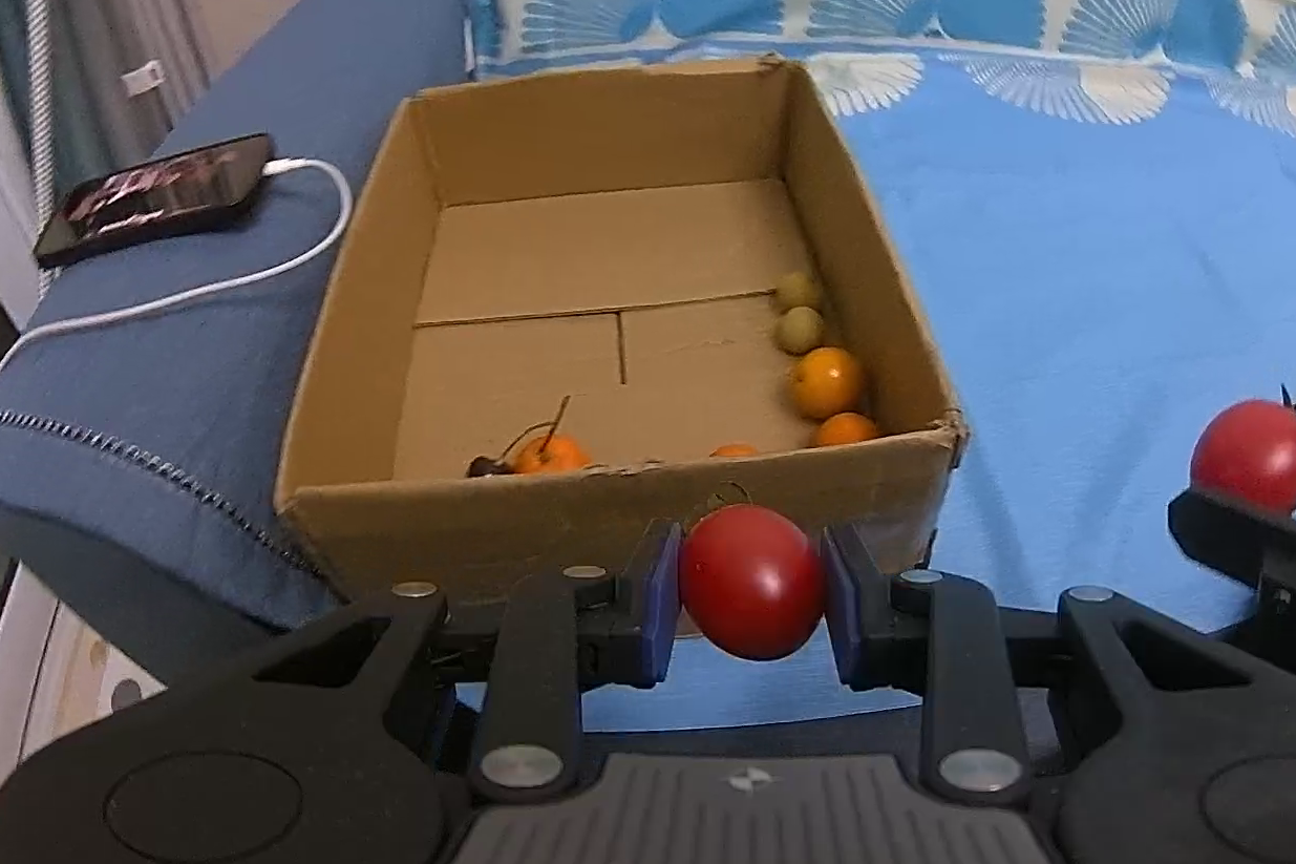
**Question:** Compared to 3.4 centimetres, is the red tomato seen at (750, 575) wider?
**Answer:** No

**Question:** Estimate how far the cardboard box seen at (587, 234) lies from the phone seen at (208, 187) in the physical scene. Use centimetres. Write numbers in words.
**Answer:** Twenty-seven centimetres

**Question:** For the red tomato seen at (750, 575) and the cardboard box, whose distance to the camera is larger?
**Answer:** The cardboard box

